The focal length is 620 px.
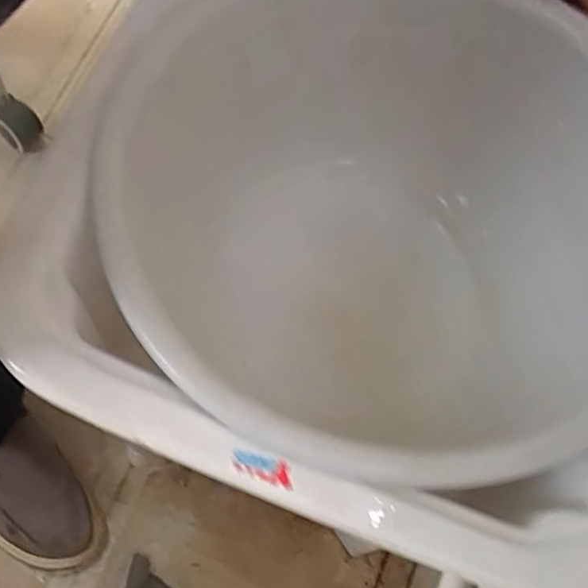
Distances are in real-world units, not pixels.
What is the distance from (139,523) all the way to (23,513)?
0.124 m

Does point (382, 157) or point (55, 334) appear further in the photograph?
point (382, 157)

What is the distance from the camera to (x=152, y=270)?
341 millimetres

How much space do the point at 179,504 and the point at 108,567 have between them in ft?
0.334

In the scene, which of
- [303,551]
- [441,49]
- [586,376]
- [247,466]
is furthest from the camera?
[303,551]

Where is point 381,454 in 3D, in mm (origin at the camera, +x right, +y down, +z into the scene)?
(42, 84, 310)

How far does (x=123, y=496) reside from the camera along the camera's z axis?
636 mm

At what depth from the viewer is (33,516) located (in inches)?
22.36

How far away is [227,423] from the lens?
0.305 meters

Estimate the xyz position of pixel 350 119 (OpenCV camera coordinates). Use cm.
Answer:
(3.7, -12.5, 53.1)

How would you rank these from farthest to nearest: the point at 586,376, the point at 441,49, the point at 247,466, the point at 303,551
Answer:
the point at 303,551
the point at 441,49
the point at 586,376
the point at 247,466

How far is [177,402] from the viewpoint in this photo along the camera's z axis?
1.019 ft

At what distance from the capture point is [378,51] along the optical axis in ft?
1.687

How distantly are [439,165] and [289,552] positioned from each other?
16.03 inches

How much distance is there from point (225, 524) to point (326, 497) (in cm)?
38.7

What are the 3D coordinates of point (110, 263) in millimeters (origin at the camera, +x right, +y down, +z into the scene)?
(-101, -13, 333)

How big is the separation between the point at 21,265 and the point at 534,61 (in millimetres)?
354

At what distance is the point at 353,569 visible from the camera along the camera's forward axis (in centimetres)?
64.0

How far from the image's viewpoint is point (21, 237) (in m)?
0.339

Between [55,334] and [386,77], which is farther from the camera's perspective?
[386,77]

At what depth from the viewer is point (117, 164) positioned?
14.23 inches

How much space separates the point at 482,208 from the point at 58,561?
19.79 inches

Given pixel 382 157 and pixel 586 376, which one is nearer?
pixel 586 376
